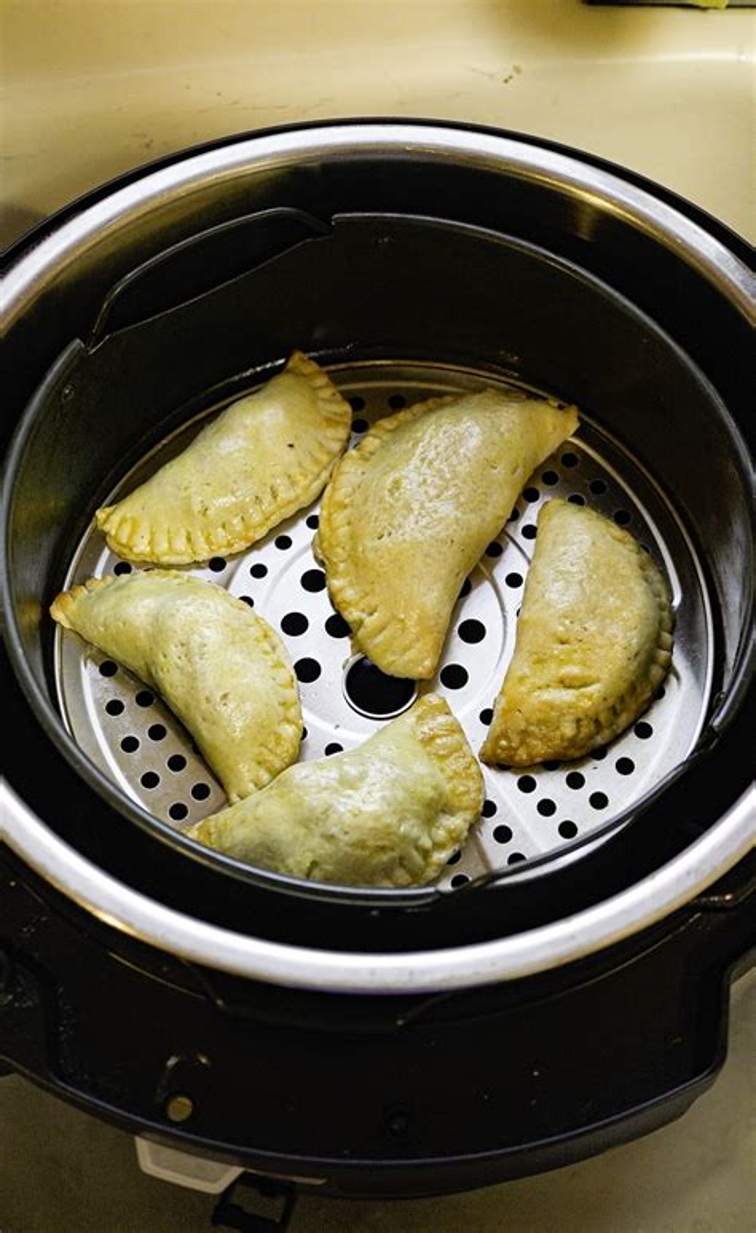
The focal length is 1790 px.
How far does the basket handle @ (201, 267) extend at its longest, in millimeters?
81 mm
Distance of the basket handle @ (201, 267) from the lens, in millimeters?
579 mm
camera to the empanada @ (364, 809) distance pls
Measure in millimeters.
525 mm
